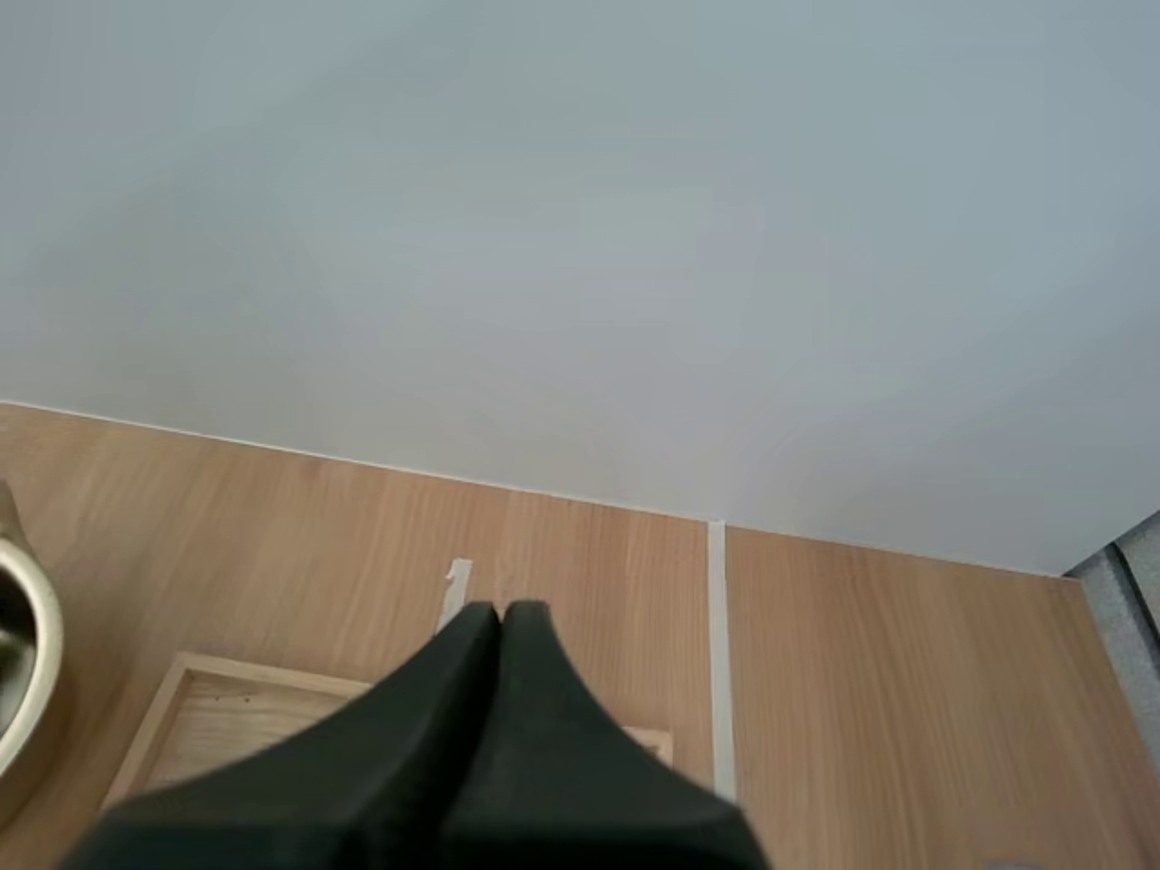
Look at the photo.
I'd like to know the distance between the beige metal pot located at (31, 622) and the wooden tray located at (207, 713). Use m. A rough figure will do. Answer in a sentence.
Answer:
The distance separating the beige metal pot located at (31, 622) and the wooden tray located at (207, 713) is roughly 0.09 meters.
